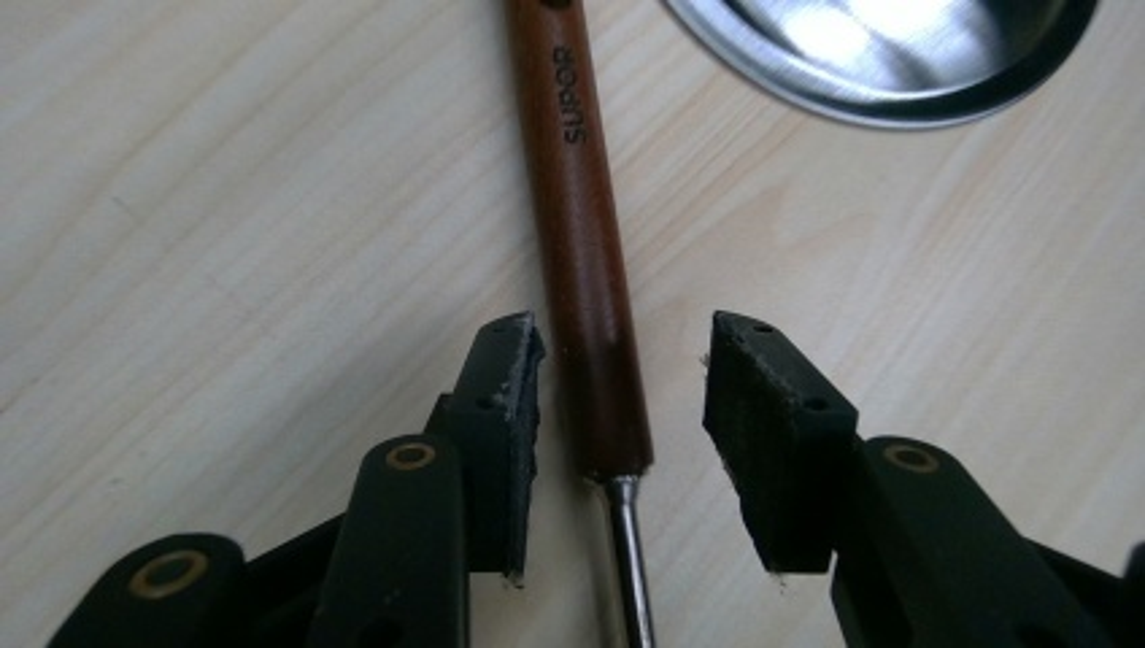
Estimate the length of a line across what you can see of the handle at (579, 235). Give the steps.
True size: about 1.7 cm
Edge pixels: (540, 242), (617, 230)
Size in pixels = sqrt((617 - 540)^2 + (242 - 230)^2) = 78 px
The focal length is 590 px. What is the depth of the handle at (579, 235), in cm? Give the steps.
Depth = focal length * true size / size in pixels = 590 * 1.7 / 78 = 12.9 cm
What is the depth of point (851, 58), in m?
0.149
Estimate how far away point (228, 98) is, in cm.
12.8
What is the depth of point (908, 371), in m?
0.145
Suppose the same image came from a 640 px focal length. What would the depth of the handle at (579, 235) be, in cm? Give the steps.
Depth = focal length * true size / size in pixels = 640 * 1.7 / 78 = 13.9 cm
